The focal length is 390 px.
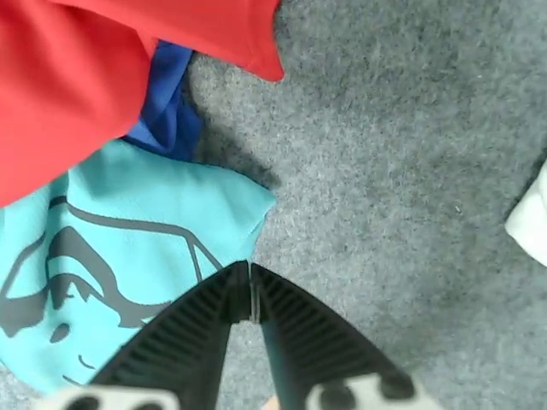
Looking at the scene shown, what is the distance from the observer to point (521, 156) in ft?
0.680

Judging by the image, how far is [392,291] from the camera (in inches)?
9.25

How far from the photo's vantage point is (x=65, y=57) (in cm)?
12.4

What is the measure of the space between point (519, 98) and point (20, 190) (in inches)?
9.00

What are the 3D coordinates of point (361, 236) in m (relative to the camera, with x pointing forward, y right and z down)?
(0.222, 0.052, 0.017)

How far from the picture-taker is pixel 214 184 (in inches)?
6.95

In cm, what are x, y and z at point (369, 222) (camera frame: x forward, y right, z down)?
(21.9, 5.5, 0.9)

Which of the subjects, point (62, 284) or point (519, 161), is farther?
point (519, 161)

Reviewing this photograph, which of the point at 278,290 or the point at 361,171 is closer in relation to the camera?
the point at 278,290

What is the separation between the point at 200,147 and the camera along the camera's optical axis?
203 mm

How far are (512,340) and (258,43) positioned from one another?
0.786ft

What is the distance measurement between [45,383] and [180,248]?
10.4 cm

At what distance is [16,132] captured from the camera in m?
0.126

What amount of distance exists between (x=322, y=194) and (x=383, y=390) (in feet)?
0.477

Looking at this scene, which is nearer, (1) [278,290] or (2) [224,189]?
(1) [278,290]

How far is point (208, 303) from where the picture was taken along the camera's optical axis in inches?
4.21

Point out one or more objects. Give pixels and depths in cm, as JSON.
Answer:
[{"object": "teal shirt", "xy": [112, 283], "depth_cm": 16.9}, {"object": "blue shirt", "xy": [172, 102], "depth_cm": 17.5}, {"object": "red shirt", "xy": [78, 95], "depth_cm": 12.7}]

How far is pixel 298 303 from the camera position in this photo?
108 mm
